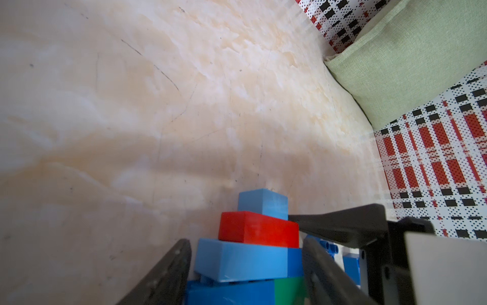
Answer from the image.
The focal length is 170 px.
1. Should the TCP slide left or right to align with the small blue brick near (262, 201)?
right
2. How far away does the small blue brick near (262, 201) sit from the point where this was shot?
13.4 cm
